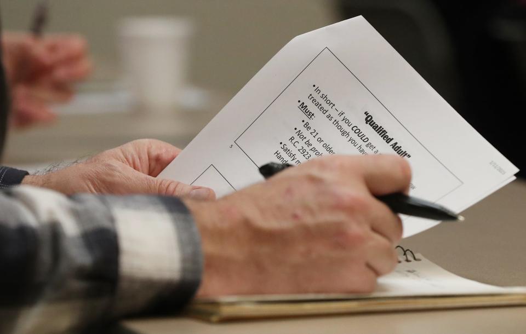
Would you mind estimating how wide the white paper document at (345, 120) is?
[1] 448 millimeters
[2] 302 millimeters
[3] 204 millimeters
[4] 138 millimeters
3
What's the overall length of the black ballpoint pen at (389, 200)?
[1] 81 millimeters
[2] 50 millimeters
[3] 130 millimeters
3
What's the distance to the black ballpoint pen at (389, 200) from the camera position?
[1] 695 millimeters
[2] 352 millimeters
1
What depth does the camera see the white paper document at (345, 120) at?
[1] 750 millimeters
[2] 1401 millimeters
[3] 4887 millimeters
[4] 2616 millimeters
1
